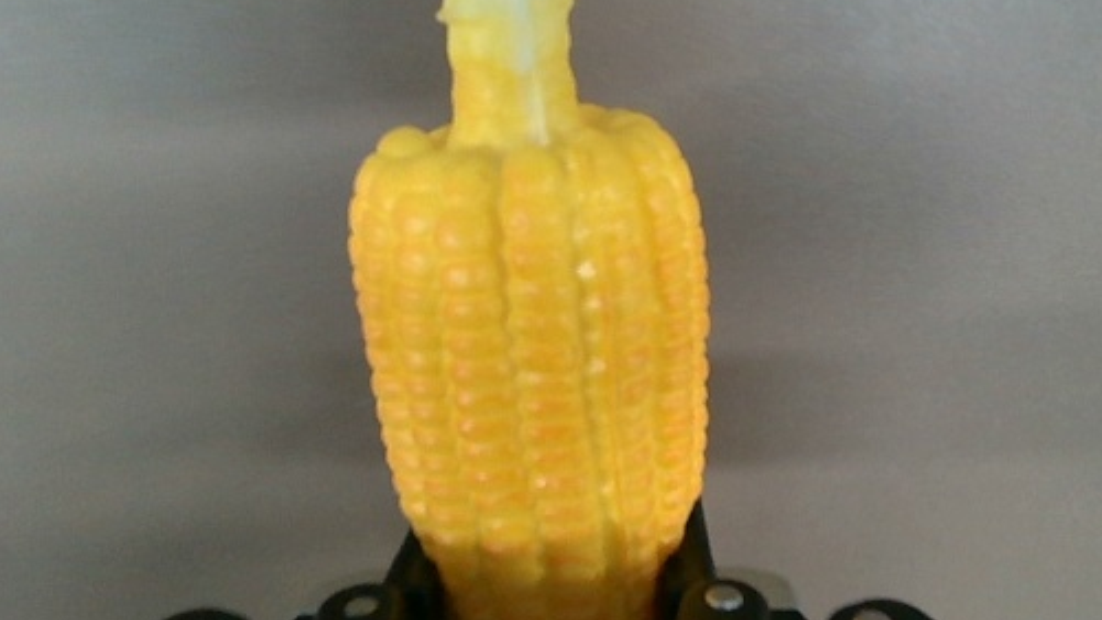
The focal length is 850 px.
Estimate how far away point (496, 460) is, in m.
0.115
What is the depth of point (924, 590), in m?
0.208
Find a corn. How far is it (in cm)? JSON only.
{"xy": [533, 344], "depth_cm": 11.1}
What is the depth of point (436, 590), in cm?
12.9
